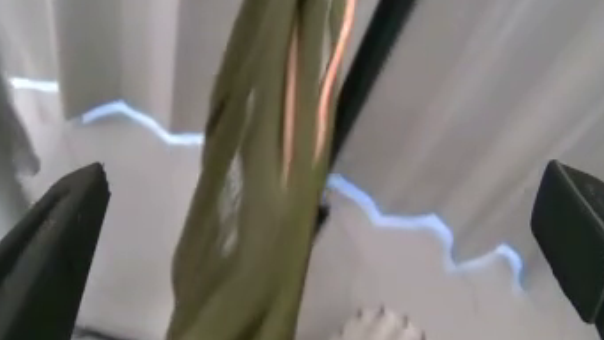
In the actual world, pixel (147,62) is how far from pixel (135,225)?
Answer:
around 1.2 ft
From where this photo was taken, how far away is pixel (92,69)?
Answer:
around 4.3 ft
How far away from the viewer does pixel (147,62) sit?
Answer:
around 4.3 ft
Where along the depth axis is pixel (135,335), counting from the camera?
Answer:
around 3.8 ft
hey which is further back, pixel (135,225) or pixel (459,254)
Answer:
pixel (459,254)
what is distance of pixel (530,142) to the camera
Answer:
around 3.9 ft
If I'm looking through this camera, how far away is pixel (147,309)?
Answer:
around 3.9 ft
